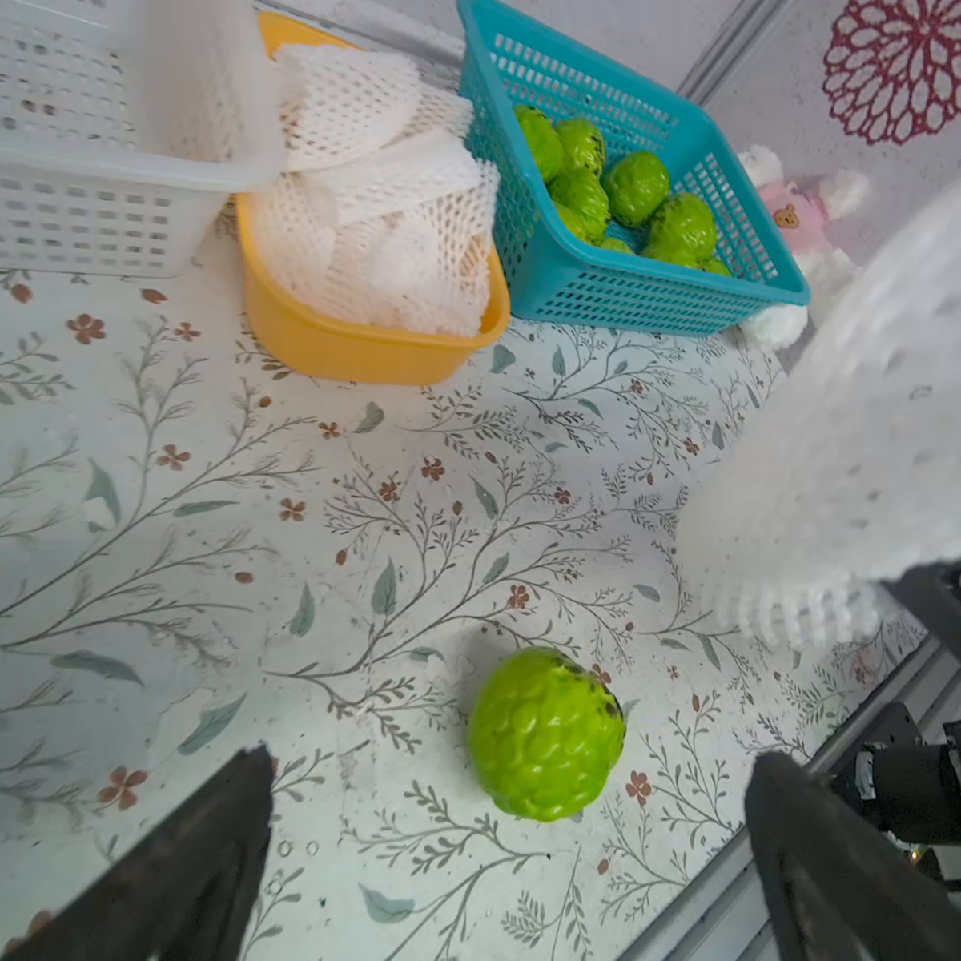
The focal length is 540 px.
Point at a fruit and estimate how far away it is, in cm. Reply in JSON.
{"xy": [547, 722], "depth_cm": 24.8}
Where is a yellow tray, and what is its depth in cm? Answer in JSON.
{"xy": [327, 348], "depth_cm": 29.6}
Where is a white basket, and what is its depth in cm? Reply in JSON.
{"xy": [103, 171], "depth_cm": 20.3}
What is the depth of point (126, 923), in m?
0.06
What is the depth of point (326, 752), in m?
0.25
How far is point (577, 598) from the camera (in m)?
0.36
